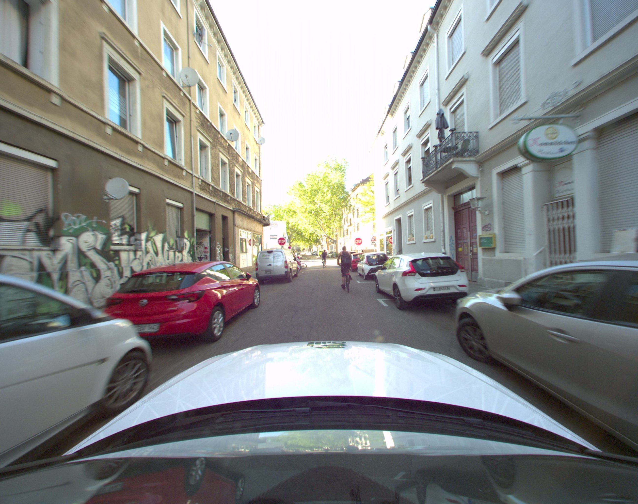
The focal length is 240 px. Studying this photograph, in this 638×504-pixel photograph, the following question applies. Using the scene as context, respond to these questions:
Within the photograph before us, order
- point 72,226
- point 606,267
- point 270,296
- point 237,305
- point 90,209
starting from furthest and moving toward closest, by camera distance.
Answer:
1. point 270,296
2. point 90,209
3. point 72,226
4. point 237,305
5. point 606,267

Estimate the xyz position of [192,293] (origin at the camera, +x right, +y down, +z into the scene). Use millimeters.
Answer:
(-2259, 735, 4127)

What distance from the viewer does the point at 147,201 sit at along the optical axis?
846 centimetres

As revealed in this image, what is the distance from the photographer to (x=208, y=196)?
42.2ft

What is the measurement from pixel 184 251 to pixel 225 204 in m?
5.32

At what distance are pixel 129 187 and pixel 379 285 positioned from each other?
8.37 m

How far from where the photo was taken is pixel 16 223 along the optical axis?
5.02m

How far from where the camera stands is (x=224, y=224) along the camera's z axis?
15627 mm

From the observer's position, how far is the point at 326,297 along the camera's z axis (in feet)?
26.5

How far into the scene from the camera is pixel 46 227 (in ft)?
18.3

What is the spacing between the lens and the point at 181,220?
10641 millimetres

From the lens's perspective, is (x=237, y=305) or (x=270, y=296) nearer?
(x=237, y=305)

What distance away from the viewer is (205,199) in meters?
12.6

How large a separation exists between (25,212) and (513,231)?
12.5m

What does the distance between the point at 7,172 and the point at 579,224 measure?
479 inches

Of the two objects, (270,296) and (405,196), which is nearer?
(270,296)

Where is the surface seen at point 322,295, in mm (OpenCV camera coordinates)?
(-46, 1551, 8349)

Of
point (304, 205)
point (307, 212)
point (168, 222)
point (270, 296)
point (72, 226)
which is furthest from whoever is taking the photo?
point (304, 205)

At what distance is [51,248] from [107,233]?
1.50m

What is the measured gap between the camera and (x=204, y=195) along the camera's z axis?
12359 millimetres

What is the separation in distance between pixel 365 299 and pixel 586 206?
560cm

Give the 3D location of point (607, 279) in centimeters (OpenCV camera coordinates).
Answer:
(211, 21, 178)

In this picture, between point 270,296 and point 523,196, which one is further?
point 270,296
